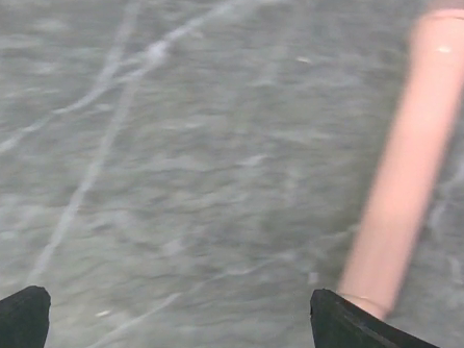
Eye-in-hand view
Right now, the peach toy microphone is 25 cm from the gripper tips.
